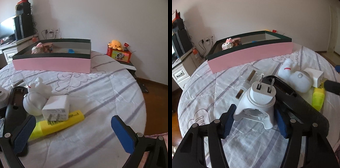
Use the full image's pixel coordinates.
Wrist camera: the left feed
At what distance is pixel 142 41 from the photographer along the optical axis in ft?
3.599

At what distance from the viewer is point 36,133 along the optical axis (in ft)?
0.345

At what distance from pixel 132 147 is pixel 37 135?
0.124m

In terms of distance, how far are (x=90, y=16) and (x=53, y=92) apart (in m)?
1.261

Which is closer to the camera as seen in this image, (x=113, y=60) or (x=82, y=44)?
(x=113, y=60)

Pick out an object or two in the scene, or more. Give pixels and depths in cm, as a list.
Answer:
- round tin (48,47): 32.5 cm
- wide pink box (52,63): 24.9 cm
- white rounded toy (34,104): 12.4 cm
- white charger cube (57,108): 12.1 cm
- yellow highlighter (58,123): 12.4 cm

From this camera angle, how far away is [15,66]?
0.259 meters

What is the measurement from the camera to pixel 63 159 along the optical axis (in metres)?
0.087

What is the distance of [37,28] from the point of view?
1090mm

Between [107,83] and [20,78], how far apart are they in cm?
25.4

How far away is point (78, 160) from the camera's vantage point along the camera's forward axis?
8.8 cm

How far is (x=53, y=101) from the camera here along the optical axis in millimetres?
140

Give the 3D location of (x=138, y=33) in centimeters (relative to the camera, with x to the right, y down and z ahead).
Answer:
(86.7, -79.1, 103.6)

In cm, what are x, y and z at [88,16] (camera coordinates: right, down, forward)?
(10.3, -94.0, 99.3)

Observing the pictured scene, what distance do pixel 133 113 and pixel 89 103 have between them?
9.6cm

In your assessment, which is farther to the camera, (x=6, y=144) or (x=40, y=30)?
(x=40, y=30)

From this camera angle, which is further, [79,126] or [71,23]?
[71,23]

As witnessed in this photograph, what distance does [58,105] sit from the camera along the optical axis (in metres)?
0.130
